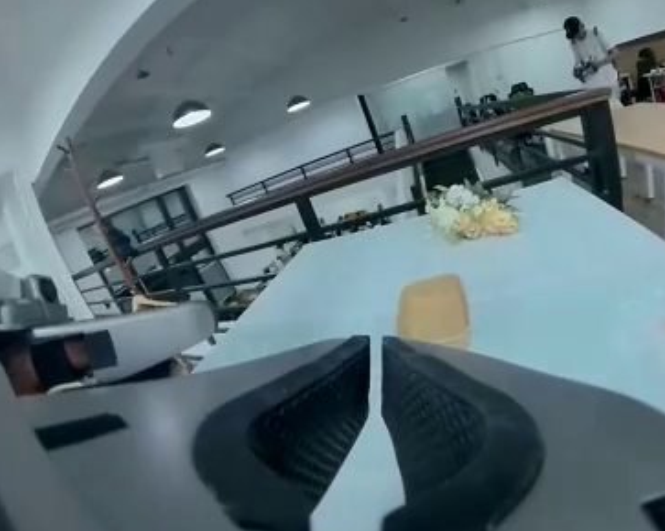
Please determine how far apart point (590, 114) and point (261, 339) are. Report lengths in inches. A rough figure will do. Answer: roughly 50 in
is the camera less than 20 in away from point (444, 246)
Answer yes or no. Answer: no
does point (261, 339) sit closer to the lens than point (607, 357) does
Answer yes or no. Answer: no
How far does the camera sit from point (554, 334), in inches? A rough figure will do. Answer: roughly 13 in
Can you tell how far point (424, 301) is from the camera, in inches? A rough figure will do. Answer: roughly 20 in
